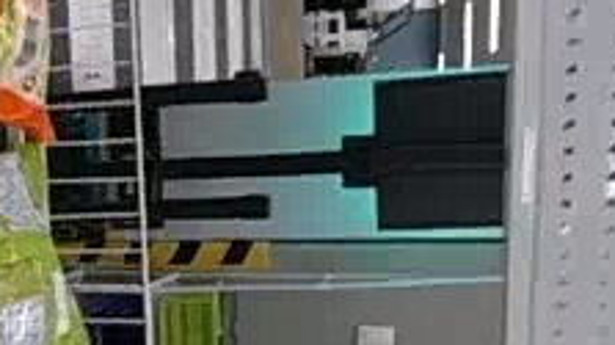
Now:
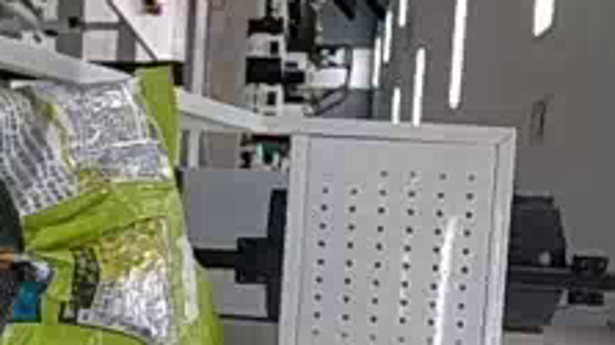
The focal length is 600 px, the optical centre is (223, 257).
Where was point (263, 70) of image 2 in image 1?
out of view
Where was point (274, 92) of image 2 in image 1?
[335, 19]
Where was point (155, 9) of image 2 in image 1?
out of view
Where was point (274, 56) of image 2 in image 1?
out of view
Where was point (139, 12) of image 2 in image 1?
out of view
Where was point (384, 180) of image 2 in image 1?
out of view
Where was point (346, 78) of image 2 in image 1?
out of view
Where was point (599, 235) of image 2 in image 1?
out of view
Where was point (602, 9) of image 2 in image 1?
out of view
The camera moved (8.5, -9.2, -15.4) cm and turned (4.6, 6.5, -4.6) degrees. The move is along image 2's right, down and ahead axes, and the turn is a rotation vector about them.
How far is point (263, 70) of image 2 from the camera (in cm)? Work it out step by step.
Same point in image 1: out of view, so can't triangulate
Estimated depth ≈ 912.9 cm
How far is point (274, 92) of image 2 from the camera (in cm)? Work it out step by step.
Same point in image 1: (335, 19)
Lens distortion: small
With the camera's turn undone = (335, 19) rotated by (-4.6, -6.5, 4.6) degrees = (280, 83)
Parallax in y = 83 − 92 = -9 px, too small to triangulate
Estimated depth ≈ 926.0 cm
